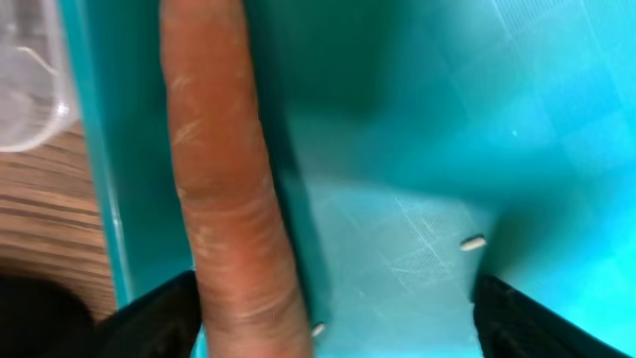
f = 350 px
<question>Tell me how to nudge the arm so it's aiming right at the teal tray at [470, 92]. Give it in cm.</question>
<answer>right 3.0 and up 5.3</answer>
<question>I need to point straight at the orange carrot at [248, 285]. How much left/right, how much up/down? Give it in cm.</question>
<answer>left 1.9 and up 1.5</answer>
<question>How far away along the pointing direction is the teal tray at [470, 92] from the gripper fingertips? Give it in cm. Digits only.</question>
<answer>0.5</answer>
